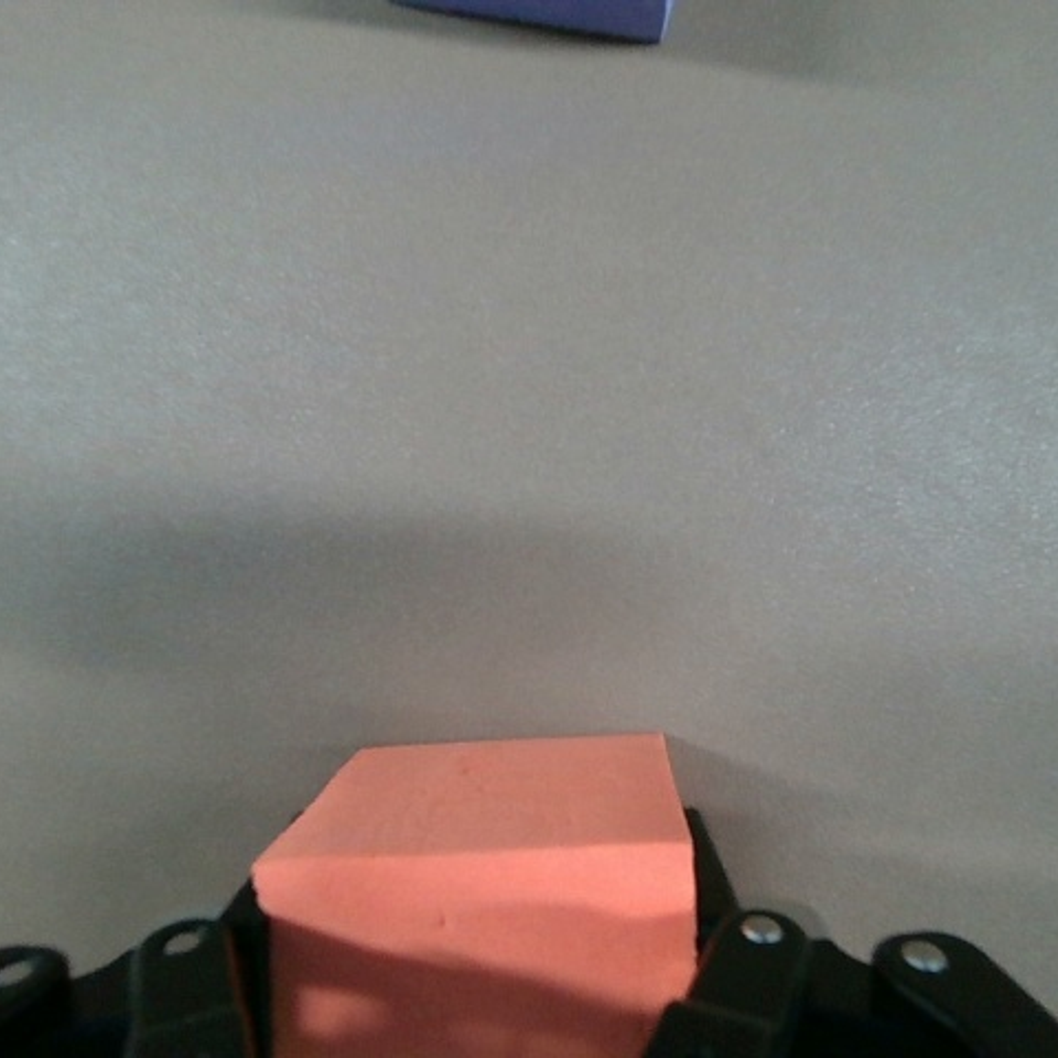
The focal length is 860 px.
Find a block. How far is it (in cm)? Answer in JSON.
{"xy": [470, 898], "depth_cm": 11.4}
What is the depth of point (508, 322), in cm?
17.0
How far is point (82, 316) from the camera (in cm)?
17.8
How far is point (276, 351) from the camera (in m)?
0.17
